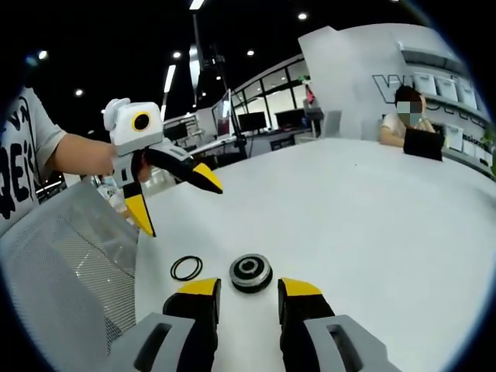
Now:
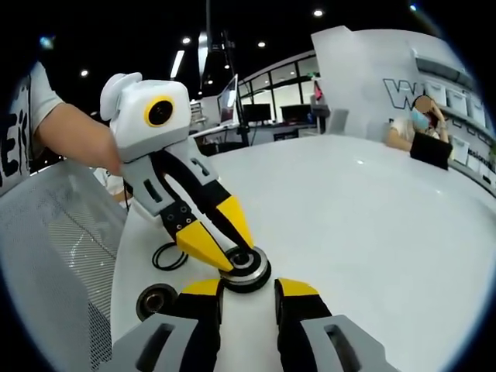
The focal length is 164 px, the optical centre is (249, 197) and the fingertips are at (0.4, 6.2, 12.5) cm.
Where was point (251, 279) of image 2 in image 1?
[254, 282]
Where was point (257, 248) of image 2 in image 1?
[260, 255]
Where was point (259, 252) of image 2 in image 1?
[261, 258]
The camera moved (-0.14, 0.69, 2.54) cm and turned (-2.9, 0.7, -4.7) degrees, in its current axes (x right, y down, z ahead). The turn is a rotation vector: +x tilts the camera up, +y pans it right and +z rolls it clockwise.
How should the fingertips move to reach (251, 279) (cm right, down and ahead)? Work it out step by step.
In image 1: (254, 282)
Lens distortion: small
Without the rotation = (254, 282) rotated by (2.9, -0.7, 4.7) degrees = (245, 272)
Parallax in y = 272 - 279 = -7 px, too small to triangulate
Depth ≈ 11.1 cm
Right of the camera ≈ 0.1 cm
Down from the camera ≈ 6.1 cm
From the fingertips = (right, down, depth) - fingertips = (0.1, 6.1, 11.1) - (0.4, 6.2, 12.5) = (-0.3, -0.1, -1.4) cm
Between the fingers? yes
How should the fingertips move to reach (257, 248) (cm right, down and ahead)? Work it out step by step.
In image 1: (260, 255)
Lens distortion: small
Without the rotation = (260, 255) rotated by (2.9, -0.7, 4.7) degrees = (253, 246)
Parallax in x = 253 - 257 = -4 px, too small to triangulate
Depth ≈ 13.8 cm
Right of the camera = (x - centre x) * depth / focal length = (257 - 249) * 13.8 / 164 = 0.7 cm
Down from the camera = (y - centre y) * depth / focal length = (248 - 197) * 13.8 / 164 = 4.3 cm
From the fingertips = (right, down, depth) - fingertips = (0.7, 4.3, 13.8) - (0.4, 6.2, 12.5) = (0.3, -1.9, 1.3) cm
Between the fingers? maybe
